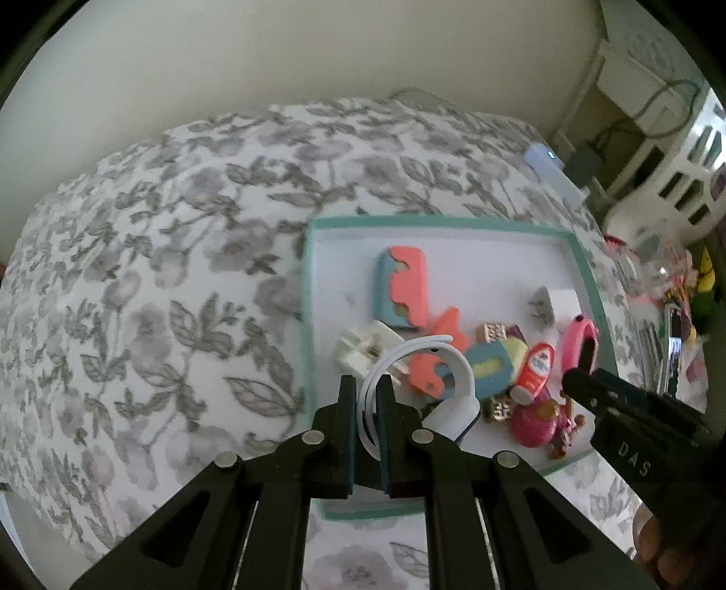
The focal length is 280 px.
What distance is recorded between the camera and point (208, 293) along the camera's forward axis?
0.231 m

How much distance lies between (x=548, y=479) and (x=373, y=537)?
0.542 ft

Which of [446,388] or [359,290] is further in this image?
[359,290]

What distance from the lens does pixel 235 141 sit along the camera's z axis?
31.4 cm

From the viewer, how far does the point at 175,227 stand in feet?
0.841

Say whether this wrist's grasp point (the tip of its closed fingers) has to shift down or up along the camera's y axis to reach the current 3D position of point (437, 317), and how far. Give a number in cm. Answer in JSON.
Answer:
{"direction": "up", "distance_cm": 3.0}

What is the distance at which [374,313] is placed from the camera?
22.9 cm

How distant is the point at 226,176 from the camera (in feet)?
0.937

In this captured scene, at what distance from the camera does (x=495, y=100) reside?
37.9 centimetres

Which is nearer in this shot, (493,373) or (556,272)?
(493,373)

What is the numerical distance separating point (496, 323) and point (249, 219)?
25.6 cm

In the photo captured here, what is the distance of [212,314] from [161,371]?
0.243ft

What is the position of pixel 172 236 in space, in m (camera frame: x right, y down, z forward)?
(-0.212, -0.084, 0.252)

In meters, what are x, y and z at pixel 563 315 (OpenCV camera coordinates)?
(0.185, 0.003, 0.208)

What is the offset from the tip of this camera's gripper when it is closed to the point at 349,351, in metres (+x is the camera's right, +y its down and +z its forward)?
(-0.008, -0.010, 0.044)

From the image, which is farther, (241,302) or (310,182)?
(310,182)

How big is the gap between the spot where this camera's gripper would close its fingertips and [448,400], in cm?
4.7

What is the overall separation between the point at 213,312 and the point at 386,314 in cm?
15.2

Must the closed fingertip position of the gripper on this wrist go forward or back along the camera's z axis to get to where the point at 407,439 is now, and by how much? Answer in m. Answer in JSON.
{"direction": "back", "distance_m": 0.054}

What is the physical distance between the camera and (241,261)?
0.802 ft

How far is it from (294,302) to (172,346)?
12.4cm

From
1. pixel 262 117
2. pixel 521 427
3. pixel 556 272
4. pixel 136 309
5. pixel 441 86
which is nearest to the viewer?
pixel 521 427

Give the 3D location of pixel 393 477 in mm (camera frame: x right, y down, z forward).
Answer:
(8, 43, 63)

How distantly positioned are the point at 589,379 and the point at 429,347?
0.361 ft

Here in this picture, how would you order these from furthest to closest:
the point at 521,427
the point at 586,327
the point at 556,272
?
the point at 556,272, the point at 586,327, the point at 521,427

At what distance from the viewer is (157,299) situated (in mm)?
226

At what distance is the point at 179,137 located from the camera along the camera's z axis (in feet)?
1.070
